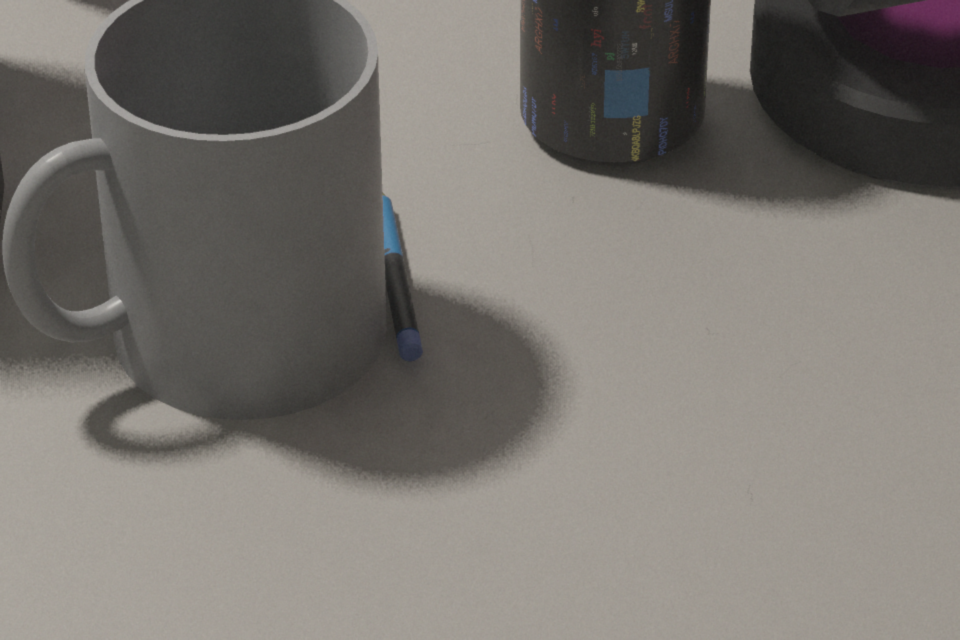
the pen @ (399, 289) depth from viewpoint - 100.9 cm.
the spot at (106, 173) depth from viewpoint - 93.4 cm.
the mug @ (226, 219) depth from viewpoint - 91.8 cm.
the spot at (93, 540) depth from viewpoint - 92.8 cm.
the spot at (118, 0) depth from viewpoint - 115.7 cm.
